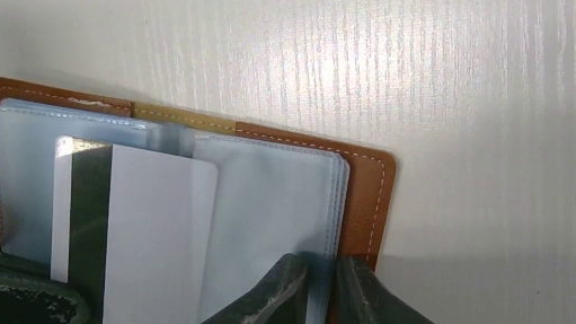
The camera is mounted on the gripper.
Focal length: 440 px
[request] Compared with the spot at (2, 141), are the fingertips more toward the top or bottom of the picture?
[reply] bottom
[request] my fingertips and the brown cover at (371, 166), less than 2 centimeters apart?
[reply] nope
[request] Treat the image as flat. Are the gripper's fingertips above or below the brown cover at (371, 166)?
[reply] below
